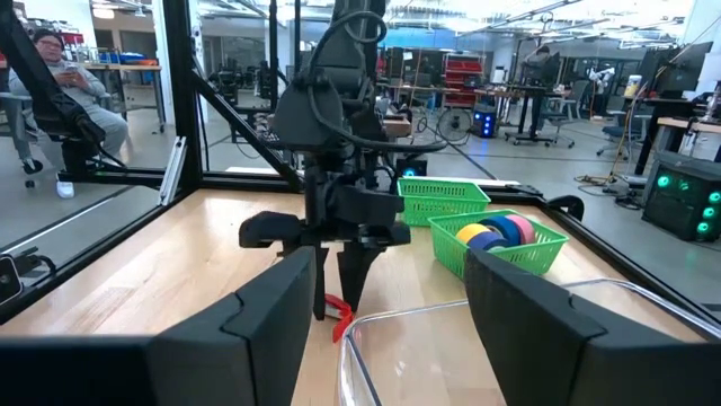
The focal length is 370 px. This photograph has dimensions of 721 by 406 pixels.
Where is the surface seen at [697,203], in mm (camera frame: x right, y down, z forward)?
(2440, 2, 2605)

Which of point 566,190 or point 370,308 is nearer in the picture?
point 370,308

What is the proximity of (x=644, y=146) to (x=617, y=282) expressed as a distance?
3.88 meters

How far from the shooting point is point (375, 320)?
1.263ft

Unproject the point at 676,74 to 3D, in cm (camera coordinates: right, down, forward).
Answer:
(284.1, -114.8, 323.8)

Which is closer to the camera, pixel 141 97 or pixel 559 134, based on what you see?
pixel 141 97

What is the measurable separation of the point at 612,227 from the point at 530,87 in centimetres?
225.3

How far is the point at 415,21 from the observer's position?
4.29 metres

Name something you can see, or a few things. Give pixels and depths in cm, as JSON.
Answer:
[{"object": "green bin", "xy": [496, 235], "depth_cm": 46.0}]

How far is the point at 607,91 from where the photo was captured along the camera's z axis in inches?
177.14

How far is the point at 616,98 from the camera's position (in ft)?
14.73

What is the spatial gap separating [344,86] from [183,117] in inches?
19.66

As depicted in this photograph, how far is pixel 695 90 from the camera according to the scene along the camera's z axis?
3.17 metres

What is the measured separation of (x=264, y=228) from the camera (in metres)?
0.33

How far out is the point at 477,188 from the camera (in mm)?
666

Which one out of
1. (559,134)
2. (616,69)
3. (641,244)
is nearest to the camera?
(641,244)

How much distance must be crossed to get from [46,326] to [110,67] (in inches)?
159.50

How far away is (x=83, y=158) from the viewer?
2.476ft
